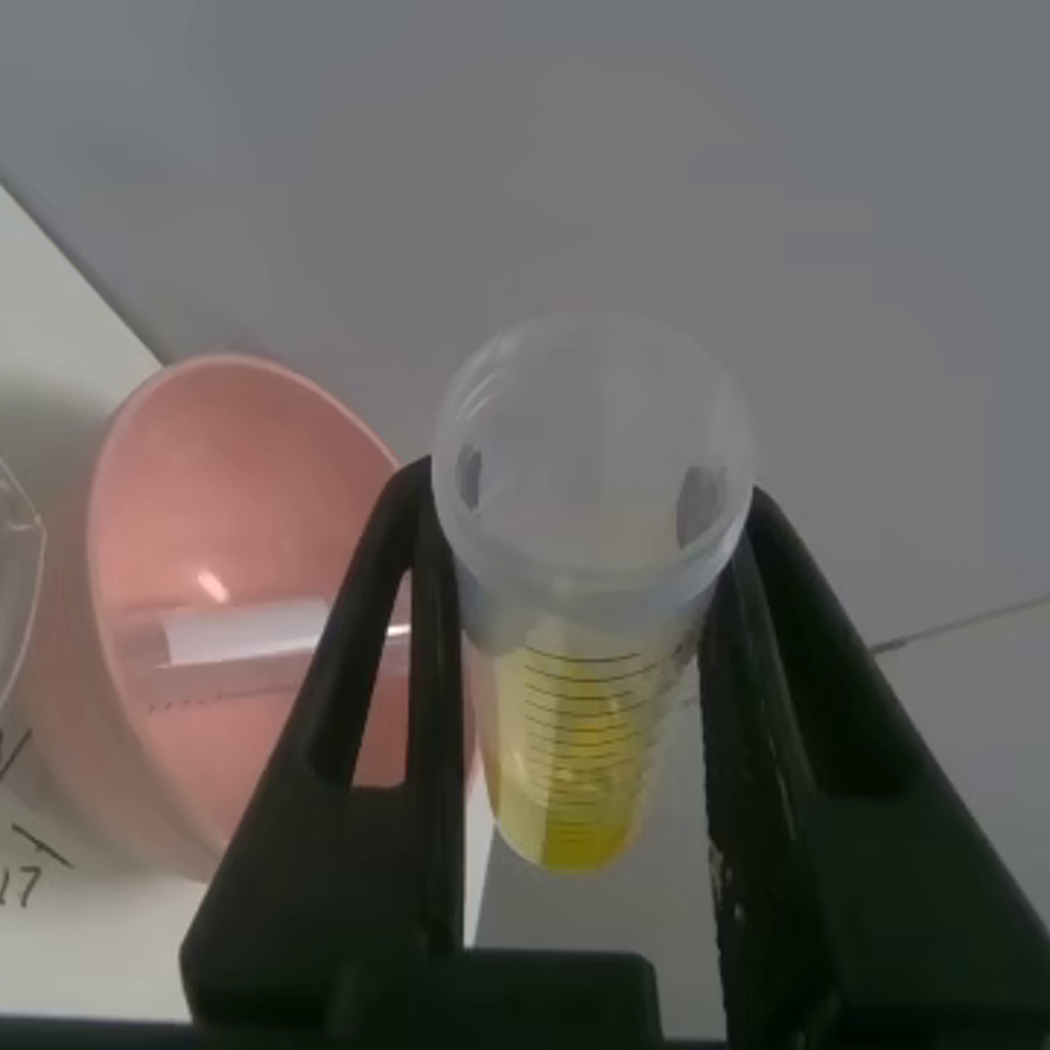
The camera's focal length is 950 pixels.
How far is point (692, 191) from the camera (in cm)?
27.9
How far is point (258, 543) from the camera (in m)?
0.304
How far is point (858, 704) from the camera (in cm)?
8.5
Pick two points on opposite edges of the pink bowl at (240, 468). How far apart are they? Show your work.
Physical size ≈ 13.0 cm
Edges: (86, 814), (278, 367)
Size in the image = √((278 - 86)² + (814 - 367)²) = 486 px
